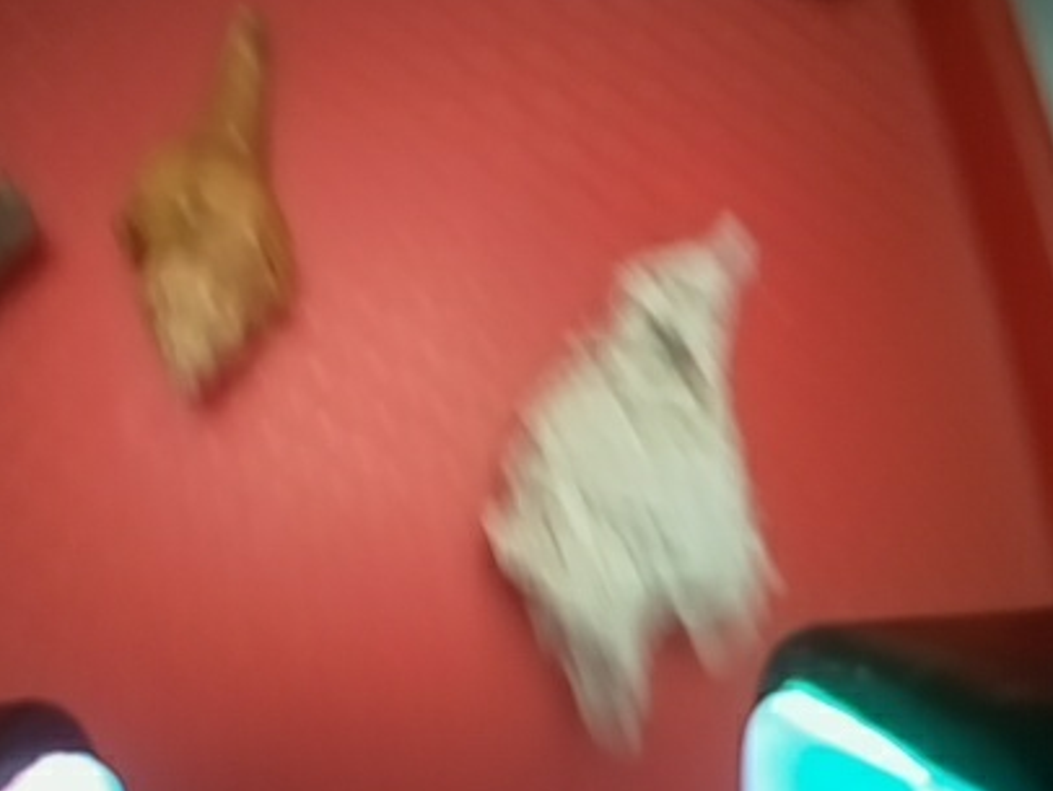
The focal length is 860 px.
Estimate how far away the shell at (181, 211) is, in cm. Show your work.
Actual size ≈ 2.8 cm
Edges: (124, 219), (275, 199)
Size in the image = √((275 − 124)² + (219 − 199)²) = 152 px
Depth = focal length × actual size ÷ size in the image = 860 × 2.8 ÷ 152 = 15.8 cm
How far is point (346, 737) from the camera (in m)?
0.167
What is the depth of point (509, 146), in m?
0.185
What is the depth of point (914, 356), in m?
0.187
